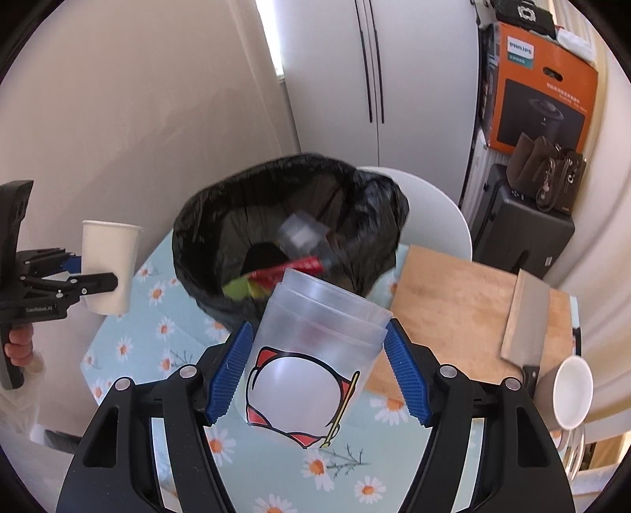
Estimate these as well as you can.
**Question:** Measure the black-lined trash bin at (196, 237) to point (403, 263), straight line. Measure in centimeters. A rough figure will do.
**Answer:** 33 cm

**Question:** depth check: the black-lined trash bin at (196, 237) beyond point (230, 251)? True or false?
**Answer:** False

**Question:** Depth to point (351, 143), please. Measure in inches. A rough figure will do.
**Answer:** 49 in

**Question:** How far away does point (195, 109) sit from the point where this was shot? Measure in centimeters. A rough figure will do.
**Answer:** 56 cm

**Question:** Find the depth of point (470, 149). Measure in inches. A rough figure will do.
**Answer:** 37 in

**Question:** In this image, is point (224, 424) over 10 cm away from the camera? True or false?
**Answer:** True

